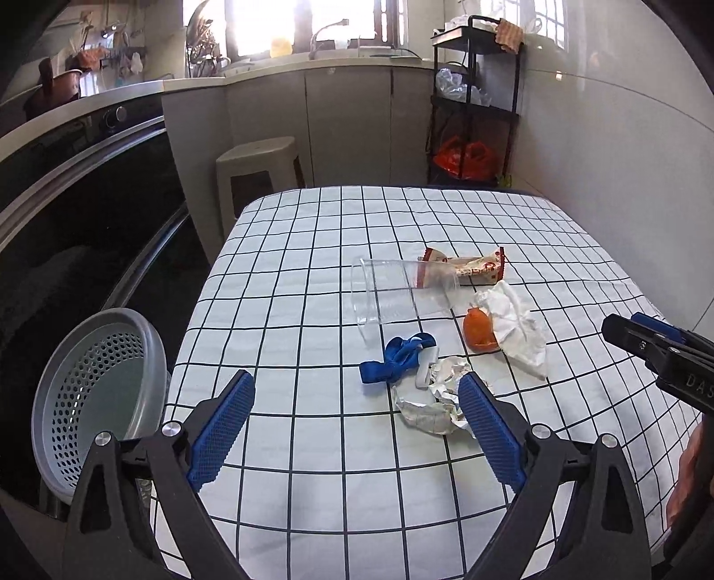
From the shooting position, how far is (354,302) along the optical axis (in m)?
0.29

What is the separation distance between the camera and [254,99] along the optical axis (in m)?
0.87

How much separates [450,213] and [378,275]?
21.1 centimetres

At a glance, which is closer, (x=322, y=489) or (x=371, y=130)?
(x=322, y=489)

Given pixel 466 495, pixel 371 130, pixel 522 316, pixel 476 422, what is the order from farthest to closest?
1. pixel 371 130
2. pixel 522 316
3. pixel 466 495
4. pixel 476 422

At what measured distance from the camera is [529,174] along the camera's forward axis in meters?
0.69

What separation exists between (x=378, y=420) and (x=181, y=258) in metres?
0.76

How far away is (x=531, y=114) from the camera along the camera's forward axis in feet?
1.90

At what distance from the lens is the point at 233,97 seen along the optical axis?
0.84 metres

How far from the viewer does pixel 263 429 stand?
0.19 meters

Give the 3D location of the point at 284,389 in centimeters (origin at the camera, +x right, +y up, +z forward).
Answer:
(-6.2, -7.7, 21.8)

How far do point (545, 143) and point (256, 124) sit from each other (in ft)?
3.61

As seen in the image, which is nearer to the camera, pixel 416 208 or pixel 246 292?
pixel 246 292

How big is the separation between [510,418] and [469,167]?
3.029ft

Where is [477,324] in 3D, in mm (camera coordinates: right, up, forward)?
(109, -24, 232)

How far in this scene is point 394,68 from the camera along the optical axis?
32.04 inches

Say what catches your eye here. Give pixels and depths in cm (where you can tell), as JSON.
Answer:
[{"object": "grey basket", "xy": [96, 393]}, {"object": "checked table", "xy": [313, 250], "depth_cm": 36.5}, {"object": "crumpled paper", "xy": [431, 402]}]

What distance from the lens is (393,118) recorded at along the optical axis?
970 millimetres
